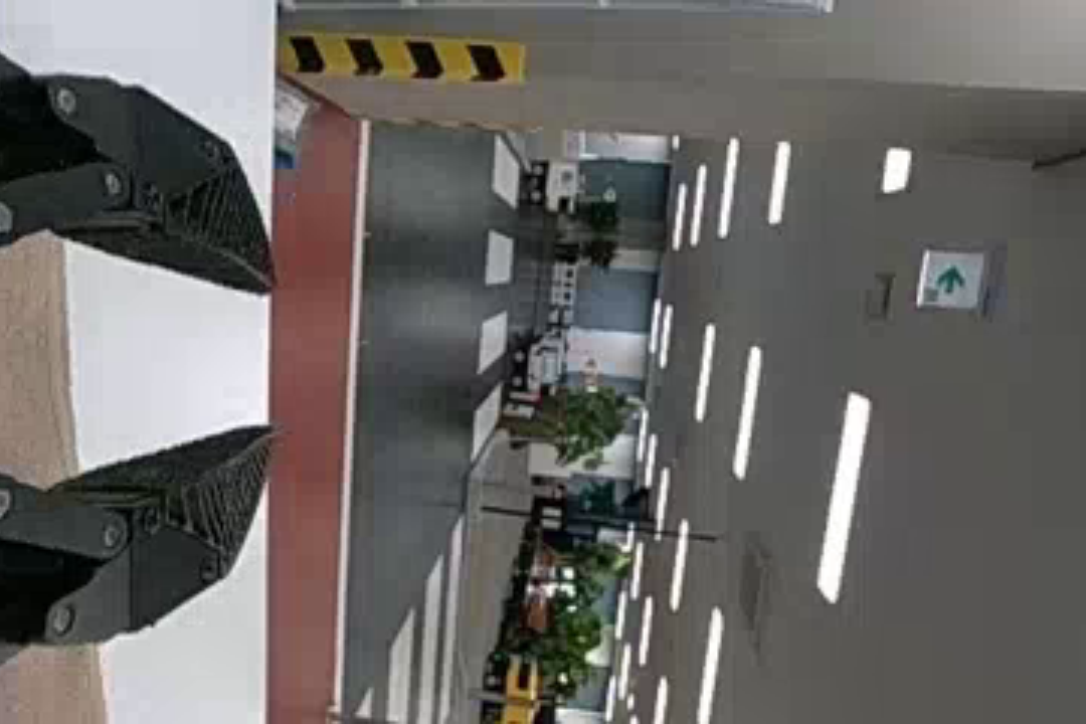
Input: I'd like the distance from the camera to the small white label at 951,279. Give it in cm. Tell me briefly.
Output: Along the camera's viewing axis, the small white label at 951,279 is 267.2 cm out.
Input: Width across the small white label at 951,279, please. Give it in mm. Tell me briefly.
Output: The estimated width of the small white label at 951,279 is 234 mm.
